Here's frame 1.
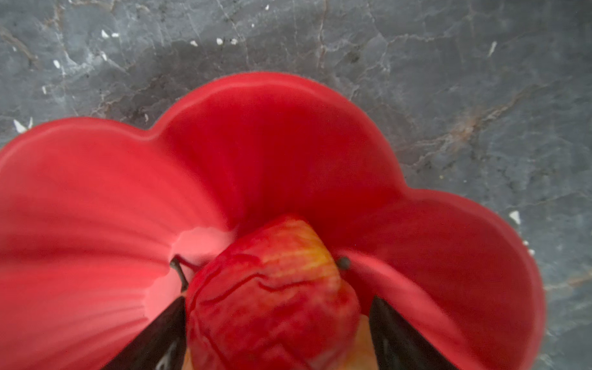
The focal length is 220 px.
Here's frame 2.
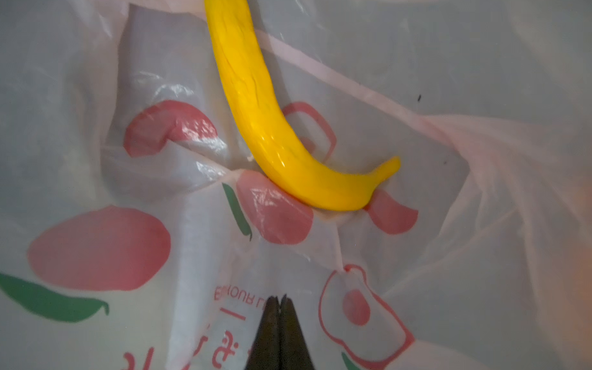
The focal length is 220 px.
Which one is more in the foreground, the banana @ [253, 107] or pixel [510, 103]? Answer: the banana @ [253, 107]
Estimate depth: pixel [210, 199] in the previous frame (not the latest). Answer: approximately 10.8cm
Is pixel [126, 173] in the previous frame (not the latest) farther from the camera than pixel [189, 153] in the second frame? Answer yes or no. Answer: no
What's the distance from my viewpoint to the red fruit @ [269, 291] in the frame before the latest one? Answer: approximately 6.9cm
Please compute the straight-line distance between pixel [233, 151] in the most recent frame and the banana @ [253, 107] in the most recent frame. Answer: approximately 3.1cm
